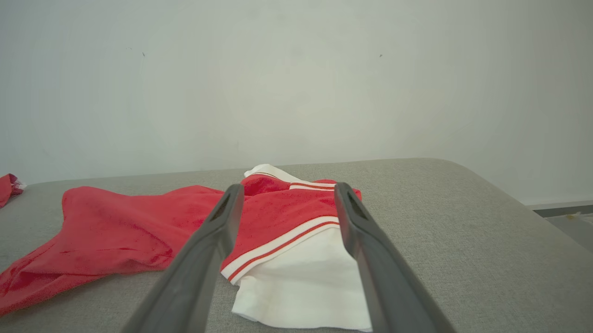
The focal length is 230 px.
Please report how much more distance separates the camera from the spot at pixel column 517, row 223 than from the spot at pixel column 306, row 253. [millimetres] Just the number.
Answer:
74
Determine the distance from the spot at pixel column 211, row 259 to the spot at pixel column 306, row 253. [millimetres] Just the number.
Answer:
146
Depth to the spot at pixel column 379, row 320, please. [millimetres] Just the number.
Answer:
62
